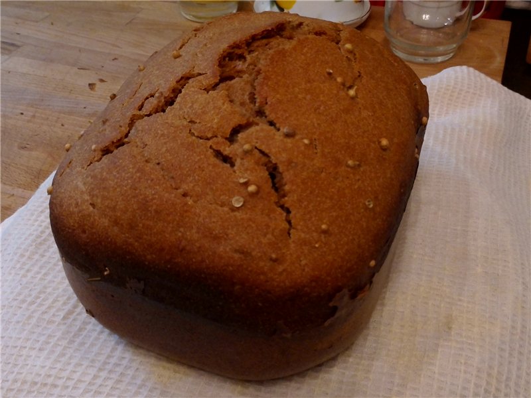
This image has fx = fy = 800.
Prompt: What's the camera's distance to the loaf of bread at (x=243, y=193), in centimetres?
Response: 37.1cm

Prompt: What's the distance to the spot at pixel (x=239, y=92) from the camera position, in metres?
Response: 0.409m

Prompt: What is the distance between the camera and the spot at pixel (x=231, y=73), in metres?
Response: 0.423m

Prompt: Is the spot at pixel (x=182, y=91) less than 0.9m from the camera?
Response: Yes

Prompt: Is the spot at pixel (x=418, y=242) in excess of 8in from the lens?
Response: Yes

